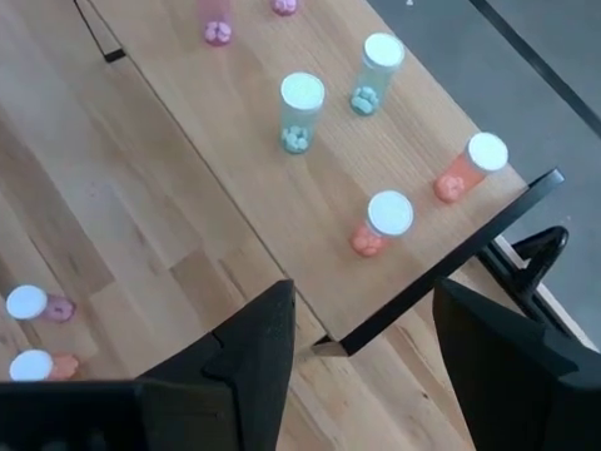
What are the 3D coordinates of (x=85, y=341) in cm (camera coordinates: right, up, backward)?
(-19.8, -10.8, -39.1)

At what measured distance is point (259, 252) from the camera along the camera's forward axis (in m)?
0.430

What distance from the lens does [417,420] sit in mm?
390

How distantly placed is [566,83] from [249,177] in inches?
72.46

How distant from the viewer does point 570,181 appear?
1.470 m

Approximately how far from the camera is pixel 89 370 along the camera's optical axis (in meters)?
0.383

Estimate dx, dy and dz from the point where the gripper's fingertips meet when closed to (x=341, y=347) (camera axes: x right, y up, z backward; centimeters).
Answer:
(0.6, -5.6, -13.7)

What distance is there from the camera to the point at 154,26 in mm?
325

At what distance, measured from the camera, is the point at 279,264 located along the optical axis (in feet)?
0.907

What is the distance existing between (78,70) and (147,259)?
239 mm

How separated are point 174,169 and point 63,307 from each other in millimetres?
171

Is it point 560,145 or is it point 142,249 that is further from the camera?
point 560,145

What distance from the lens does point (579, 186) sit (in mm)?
1468

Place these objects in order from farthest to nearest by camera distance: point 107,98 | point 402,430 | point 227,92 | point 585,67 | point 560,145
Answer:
point 585,67
point 560,145
point 107,98
point 402,430
point 227,92

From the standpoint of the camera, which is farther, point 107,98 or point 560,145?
point 560,145

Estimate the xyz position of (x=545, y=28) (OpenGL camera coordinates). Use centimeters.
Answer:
(107.6, 86.8, -168.7)

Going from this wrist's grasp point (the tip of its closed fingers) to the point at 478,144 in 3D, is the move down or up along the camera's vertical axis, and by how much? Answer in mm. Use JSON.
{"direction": "up", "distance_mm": 69}

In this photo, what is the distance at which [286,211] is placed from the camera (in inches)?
11.35

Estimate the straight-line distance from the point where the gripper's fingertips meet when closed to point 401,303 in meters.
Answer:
0.147

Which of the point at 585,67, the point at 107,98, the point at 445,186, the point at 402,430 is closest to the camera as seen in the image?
the point at 445,186

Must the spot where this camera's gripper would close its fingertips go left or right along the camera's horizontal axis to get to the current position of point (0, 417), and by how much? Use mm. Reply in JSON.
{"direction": "left", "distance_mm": 46}

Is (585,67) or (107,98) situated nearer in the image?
(107,98)

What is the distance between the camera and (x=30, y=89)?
0.465 meters

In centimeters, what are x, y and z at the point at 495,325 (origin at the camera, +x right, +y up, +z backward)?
(3.7, -1.9, -7.4)

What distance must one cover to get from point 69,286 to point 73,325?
37mm

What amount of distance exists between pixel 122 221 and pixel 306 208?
232 mm

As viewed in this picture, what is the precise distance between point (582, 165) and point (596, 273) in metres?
0.430
